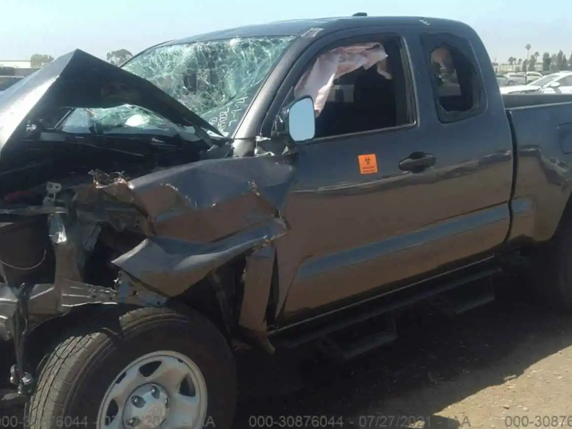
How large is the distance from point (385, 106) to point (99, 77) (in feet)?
5.74

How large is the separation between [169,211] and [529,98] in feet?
14.5

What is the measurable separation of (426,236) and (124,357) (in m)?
2.01

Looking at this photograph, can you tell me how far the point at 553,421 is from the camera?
4.01m

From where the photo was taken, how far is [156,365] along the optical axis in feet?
10.3

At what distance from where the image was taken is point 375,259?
401 centimetres

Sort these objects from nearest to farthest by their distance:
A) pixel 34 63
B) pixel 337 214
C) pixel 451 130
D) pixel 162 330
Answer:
1. pixel 162 330
2. pixel 337 214
3. pixel 451 130
4. pixel 34 63

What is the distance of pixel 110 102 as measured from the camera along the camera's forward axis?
3.23 m

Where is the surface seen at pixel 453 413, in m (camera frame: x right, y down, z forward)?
(0.90, 1.07, 4.11)

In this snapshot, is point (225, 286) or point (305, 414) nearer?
point (225, 286)

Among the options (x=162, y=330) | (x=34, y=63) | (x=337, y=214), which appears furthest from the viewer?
(x=34, y=63)

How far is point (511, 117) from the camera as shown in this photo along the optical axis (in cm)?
486

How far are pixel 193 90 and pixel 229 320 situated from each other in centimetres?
138

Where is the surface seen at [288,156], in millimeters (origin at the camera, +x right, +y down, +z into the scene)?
(10, -267, 3523)

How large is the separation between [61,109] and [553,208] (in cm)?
339

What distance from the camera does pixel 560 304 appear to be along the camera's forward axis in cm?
550

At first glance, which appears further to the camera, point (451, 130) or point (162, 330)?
point (451, 130)

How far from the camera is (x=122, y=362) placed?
117 inches

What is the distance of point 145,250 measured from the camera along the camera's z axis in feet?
9.76

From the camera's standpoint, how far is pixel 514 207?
4.88 m

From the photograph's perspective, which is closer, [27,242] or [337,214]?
[27,242]

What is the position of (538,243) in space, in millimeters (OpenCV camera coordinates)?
(1715, 200, 5265)

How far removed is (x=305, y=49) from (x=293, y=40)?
0.12 metres
